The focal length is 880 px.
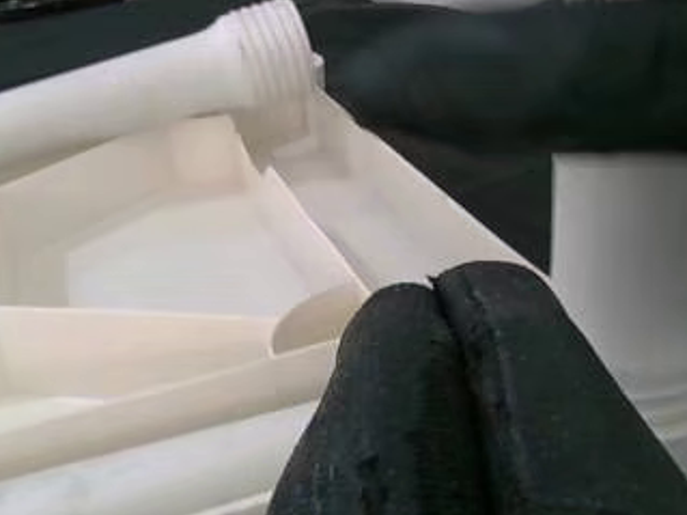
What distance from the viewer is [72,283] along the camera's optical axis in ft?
0.956

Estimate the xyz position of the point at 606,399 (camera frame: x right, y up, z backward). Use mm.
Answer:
(21, -12, -69)

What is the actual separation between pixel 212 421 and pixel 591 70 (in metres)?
0.103

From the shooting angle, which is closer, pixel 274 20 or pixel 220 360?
pixel 220 360

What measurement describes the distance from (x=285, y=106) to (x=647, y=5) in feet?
0.753

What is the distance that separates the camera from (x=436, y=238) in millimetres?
272

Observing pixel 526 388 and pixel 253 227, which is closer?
pixel 526 388

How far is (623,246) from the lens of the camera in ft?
0.579

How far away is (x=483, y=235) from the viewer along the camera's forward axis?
0.798ft

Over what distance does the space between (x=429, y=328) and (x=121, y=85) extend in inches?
11.79

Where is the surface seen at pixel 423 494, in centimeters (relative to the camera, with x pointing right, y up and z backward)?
(0.6, -1.7, -6.2)

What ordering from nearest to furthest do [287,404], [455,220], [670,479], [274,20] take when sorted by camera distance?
[670,479]
[287,404]
[455,220]
[274,20]

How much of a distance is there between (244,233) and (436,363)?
244mm

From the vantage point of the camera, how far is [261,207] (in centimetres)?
32.6

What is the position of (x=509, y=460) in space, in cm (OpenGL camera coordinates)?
(1.2, -1.5, -6.4)

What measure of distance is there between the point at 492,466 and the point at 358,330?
0.022 m

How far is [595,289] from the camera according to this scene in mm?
186

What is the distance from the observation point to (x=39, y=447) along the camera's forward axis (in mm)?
178

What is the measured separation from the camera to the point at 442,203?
266mm

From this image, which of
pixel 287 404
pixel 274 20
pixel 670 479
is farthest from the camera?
pixel 274 20

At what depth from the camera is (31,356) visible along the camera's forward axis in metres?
0.222

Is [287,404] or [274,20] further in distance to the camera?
[274,20]
